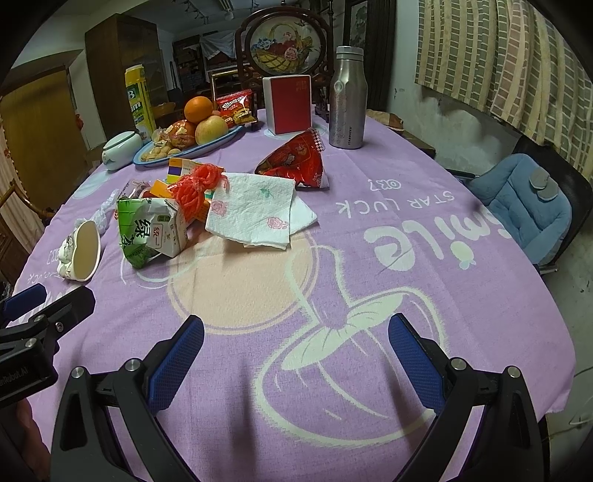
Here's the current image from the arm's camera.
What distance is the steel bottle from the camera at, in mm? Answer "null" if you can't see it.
341

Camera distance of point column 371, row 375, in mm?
143

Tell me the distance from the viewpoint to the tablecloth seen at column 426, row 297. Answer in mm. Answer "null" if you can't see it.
183

